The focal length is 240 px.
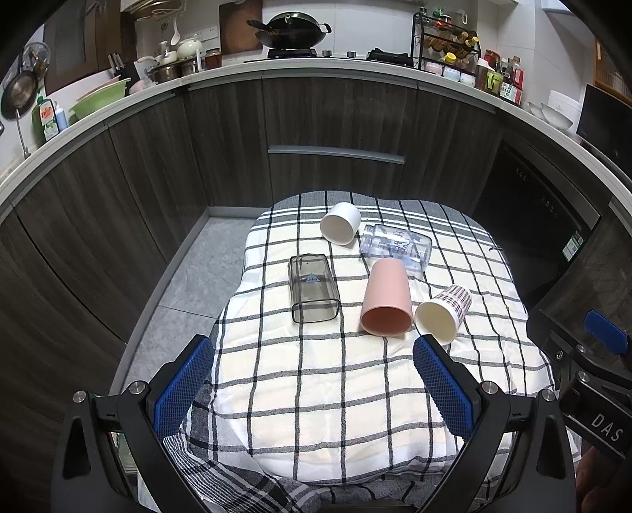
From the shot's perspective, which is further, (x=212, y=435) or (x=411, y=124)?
(x=411, y=124)

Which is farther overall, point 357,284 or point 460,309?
point 357,284

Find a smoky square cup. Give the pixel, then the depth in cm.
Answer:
[313, 287], 40.0 cm

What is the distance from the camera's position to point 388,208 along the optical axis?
22.12 inches

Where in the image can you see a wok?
(292, 29)

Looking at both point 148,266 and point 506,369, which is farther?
point 148,266

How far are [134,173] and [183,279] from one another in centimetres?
54.8

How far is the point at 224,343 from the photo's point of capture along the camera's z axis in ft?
1.094

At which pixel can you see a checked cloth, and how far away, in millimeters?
(316, 394), 287 millimeters

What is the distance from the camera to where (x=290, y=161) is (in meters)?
1.003

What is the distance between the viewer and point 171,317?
89.3 centimetres

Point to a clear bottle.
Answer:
(397, 246)

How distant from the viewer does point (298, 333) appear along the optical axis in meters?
0.348

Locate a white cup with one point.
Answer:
(340, 222)

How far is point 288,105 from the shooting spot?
2.639 ft

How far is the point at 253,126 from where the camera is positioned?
0.887m

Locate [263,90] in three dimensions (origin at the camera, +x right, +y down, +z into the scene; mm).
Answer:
(-195, -704, 762)

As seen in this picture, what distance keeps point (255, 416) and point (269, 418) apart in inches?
0.72

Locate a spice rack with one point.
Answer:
[446, 43]

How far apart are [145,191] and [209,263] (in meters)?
0.478

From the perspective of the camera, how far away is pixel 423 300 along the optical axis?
386 mm

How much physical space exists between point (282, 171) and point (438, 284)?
2.875 ft

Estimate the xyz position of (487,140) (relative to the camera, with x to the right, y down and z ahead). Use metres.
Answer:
(0.743, -0.545, 0.730)
